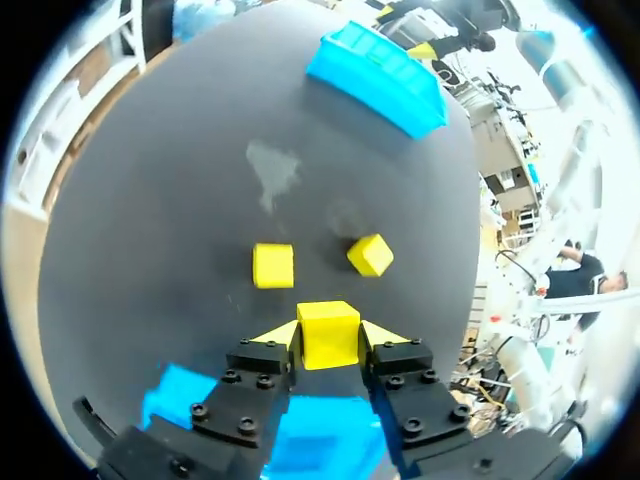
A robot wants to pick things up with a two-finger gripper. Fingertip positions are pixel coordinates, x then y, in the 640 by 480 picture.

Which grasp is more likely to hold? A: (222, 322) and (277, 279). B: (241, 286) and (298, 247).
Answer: B

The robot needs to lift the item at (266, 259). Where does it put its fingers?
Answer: [[240, 265], [297, 266]]

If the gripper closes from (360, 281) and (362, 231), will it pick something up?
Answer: Yes

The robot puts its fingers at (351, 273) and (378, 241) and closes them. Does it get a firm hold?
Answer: Yes

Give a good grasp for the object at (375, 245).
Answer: [[345, 226], [385, 282]]

